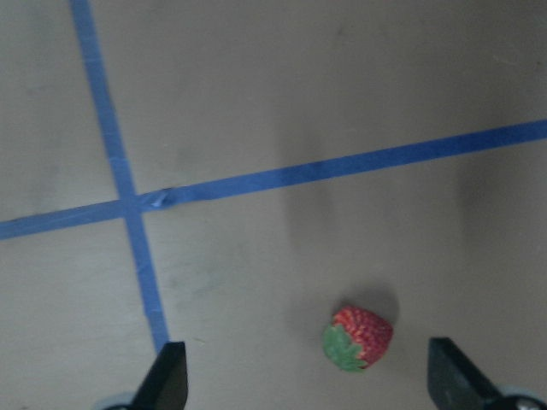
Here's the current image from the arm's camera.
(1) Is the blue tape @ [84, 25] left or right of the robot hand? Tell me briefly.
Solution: Easy: left.
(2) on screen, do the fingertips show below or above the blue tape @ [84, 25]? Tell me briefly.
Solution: The fingertips appear below the blue tape @ [84, 25] in the shot.
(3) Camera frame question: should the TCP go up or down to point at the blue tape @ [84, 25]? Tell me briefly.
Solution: Up, in the image.
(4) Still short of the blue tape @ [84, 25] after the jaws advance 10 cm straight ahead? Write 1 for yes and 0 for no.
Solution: 0
